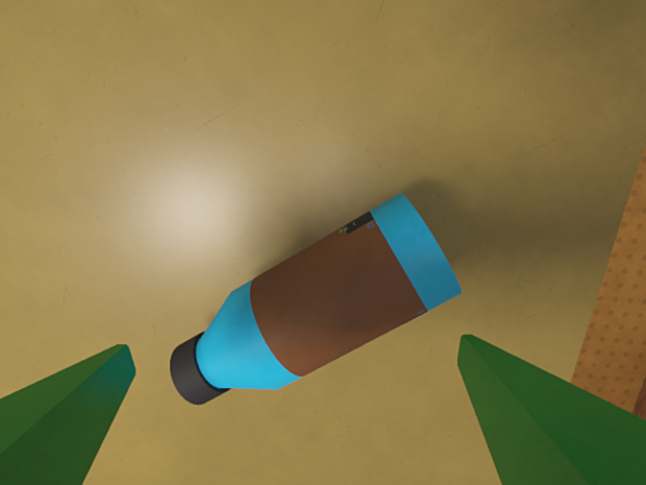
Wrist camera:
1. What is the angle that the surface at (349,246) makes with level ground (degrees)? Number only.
56
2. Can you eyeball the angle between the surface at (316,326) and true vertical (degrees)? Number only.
85
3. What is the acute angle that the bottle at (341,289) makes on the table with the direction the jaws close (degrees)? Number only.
30
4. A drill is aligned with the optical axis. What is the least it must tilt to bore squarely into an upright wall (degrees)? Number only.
73
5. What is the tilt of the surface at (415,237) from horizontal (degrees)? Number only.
32
